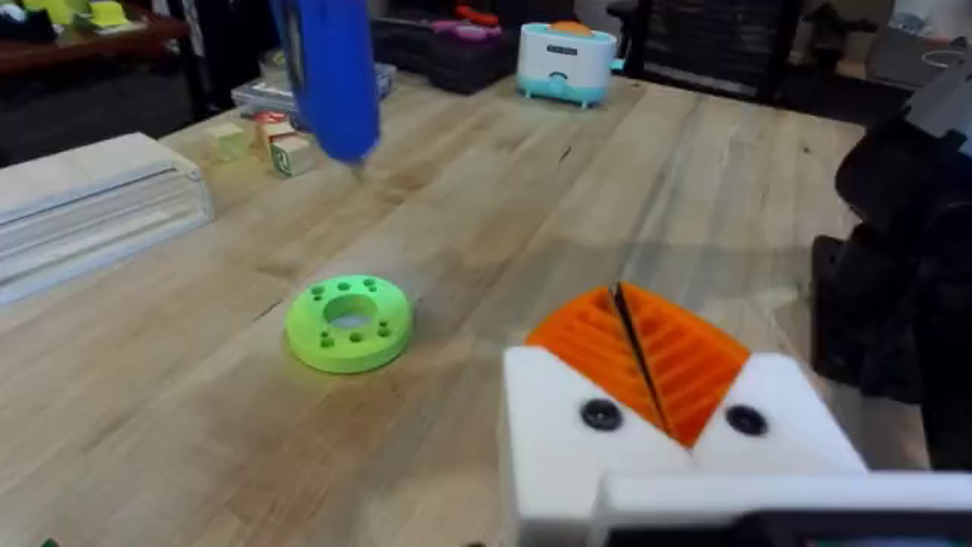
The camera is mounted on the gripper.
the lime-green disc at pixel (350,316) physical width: 0.086 metres
